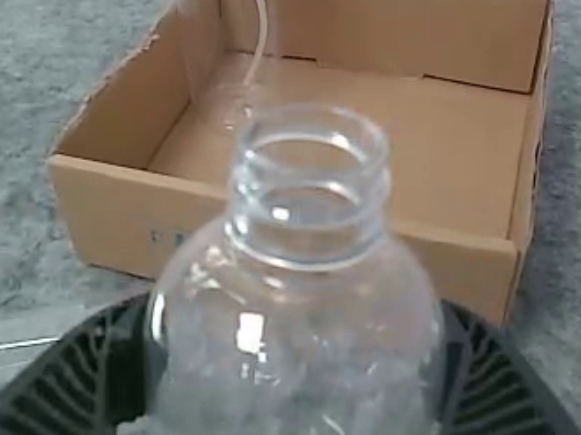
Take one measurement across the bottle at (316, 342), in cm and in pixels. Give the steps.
Actual size: about 4.3 cm
Endpoints: (148, 342), (443, 342)
Apparent size = 443 - 148 = 295 px
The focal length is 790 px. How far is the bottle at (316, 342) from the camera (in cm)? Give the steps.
Distance = focal length * actual size / apparent size = 790 * 4.3 / 295 = 11.5 cm
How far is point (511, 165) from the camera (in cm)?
33.8
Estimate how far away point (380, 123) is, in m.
0.363
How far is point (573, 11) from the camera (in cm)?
42.6
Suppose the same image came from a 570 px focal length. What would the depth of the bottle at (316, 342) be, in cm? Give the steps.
Distance = focal length * actual size / apparent size = 570 * 4.3 / 295 = 8.3 cm
